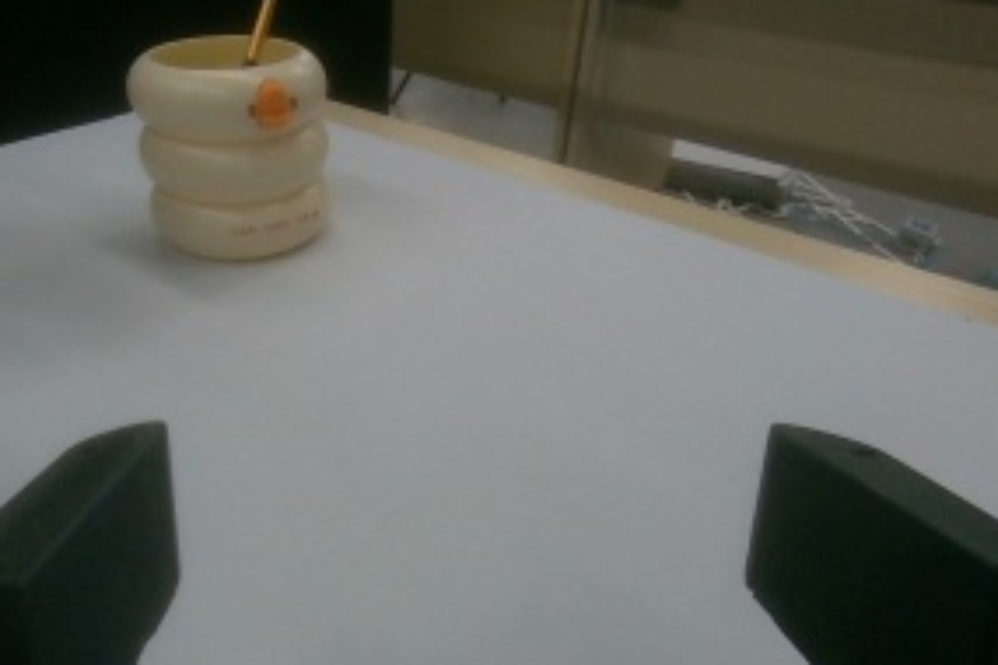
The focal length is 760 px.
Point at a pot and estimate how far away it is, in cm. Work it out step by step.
Position in the image: (232, 148)
Opposite edges: (140, 151), (322, 142)
Span in the image = √((322 - 140)² + (151 - 142)²) = 182 px
Actual span ≈ 9.6 cm
Depth = focal length · actual span / span in the image = 760 · 9.6 / 182 = 40.1 cm
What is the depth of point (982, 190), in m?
1.350
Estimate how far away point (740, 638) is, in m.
0.228
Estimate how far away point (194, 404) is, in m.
0.319
